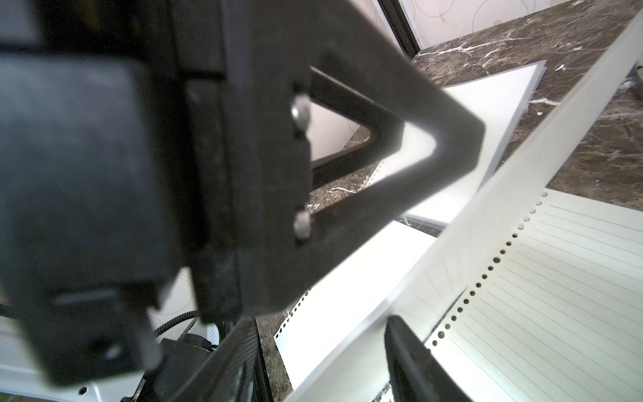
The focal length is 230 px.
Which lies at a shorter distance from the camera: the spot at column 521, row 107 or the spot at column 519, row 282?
spot at column 519, row 282
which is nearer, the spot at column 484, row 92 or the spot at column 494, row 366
spot at column 494, row 366
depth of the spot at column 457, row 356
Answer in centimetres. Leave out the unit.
19.9
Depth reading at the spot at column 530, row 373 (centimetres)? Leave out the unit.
16.6
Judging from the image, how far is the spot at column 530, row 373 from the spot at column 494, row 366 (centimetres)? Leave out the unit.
2.2
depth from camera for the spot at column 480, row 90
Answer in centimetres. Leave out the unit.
35.5
